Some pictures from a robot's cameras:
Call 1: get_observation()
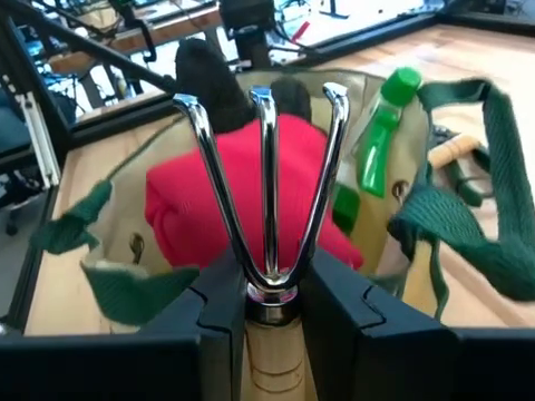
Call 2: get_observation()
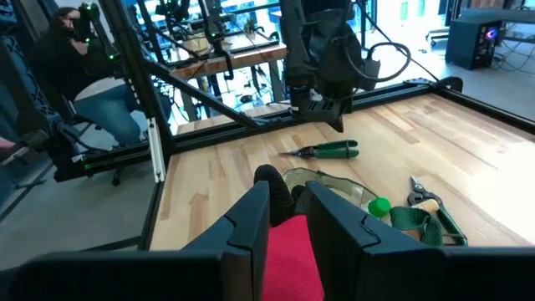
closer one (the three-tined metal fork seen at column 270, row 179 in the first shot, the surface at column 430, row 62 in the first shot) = the three-tined metal fork seen at column 270, row 179 in the first shot
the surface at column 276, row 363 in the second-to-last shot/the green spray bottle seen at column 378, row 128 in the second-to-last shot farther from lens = the green spray bottle seen at column 378, row 128 in the second-to-last shot
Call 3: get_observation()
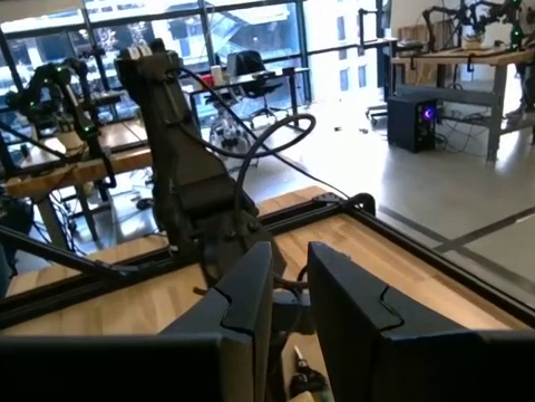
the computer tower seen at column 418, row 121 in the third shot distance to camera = 133.4 inches
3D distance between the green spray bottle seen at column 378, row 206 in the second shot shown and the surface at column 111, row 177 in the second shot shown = 98.4 inches
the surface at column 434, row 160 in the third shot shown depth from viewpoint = 128.3 inches
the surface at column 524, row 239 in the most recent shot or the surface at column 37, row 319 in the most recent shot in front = the surface at column 37, row 319 in the most recent shot
